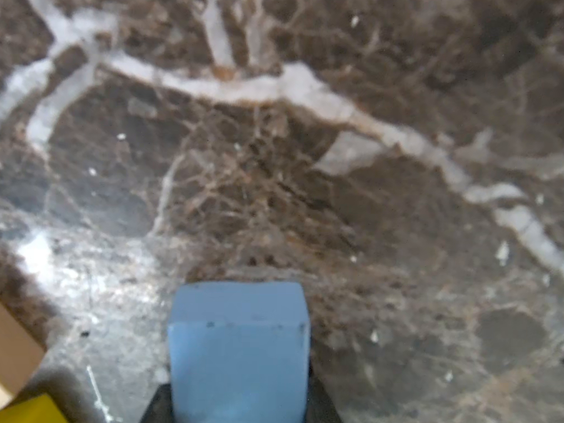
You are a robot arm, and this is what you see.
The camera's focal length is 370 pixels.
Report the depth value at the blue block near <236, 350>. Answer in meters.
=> 0.077 m.
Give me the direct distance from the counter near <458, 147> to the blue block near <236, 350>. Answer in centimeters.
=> 6.0 cm.
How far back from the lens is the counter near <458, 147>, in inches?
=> 3.2 in.
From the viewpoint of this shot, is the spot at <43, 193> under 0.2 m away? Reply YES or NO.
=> YES.
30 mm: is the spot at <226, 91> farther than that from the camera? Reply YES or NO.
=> YES.
